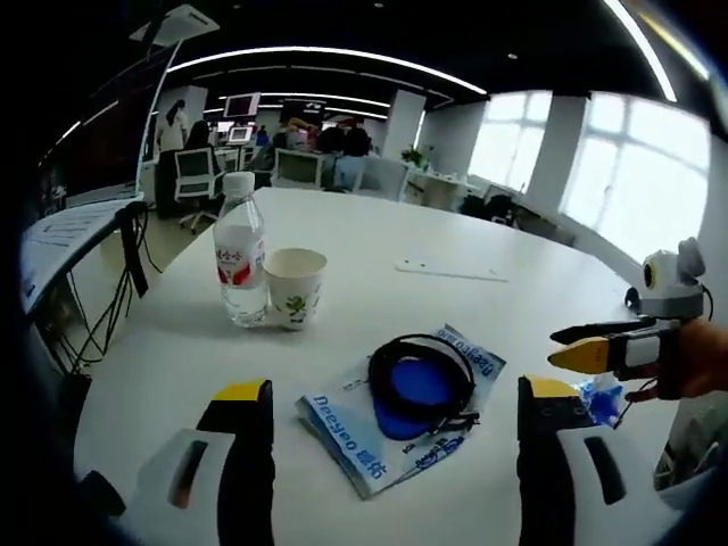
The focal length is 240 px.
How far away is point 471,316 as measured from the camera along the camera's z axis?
382 millimetres

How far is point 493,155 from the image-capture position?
3.49 m

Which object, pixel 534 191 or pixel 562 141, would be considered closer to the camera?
pixel 562 141

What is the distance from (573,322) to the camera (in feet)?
1.44

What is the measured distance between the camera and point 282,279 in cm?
23.1

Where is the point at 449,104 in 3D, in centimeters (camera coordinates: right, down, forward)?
(154.0, -435.5, 462.1)

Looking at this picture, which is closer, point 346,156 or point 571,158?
point 346,156

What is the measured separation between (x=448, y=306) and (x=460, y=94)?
5.74 m

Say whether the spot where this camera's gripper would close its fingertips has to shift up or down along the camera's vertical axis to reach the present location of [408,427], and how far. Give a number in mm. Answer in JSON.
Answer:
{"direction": "down", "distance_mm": 82}

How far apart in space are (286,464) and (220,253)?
0.679 ft

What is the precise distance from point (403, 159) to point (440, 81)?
2444 millimetres

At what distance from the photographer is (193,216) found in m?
2.04

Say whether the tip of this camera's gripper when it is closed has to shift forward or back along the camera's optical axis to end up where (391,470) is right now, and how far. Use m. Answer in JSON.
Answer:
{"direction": "forward", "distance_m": 0.028}

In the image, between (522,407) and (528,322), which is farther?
(528,322)

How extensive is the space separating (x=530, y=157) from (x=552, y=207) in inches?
36.87

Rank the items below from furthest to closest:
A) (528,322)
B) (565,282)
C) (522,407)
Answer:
1. (565,282)
2. (528,322)
3. (522,407)

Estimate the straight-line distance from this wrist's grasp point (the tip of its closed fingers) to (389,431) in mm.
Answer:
104

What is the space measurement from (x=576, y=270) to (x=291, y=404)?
1.15 metres

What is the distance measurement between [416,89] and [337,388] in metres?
6.03

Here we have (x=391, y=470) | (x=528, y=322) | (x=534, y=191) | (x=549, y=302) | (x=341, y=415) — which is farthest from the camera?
(x=534, y=191)

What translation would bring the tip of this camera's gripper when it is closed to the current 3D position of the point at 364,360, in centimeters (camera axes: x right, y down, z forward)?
(-2.3, 3.9, 13.8)

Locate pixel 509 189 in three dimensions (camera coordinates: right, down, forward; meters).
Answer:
(1.874, -1.412, 3.188)

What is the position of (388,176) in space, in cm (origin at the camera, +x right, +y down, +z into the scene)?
(1.1, -89.1, 193.0)

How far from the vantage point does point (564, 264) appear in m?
0.86

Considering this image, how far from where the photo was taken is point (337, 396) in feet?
0.68

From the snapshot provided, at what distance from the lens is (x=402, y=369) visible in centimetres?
24.6

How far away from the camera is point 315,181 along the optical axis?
73.80 inches
